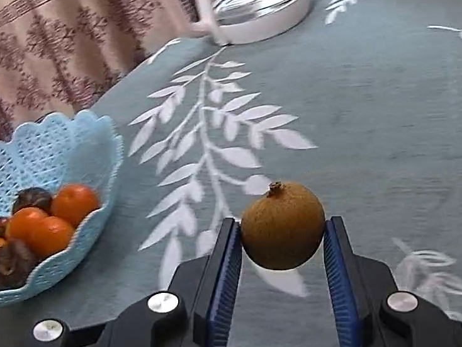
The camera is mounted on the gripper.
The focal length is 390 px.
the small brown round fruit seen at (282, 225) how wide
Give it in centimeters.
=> 2.8 centimeters
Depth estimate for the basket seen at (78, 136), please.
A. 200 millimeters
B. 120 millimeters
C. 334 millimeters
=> C.
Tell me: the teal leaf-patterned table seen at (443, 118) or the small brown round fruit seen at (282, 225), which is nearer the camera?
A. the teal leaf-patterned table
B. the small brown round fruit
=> B.
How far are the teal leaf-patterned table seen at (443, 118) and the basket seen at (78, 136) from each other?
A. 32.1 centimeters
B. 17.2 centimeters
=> A.
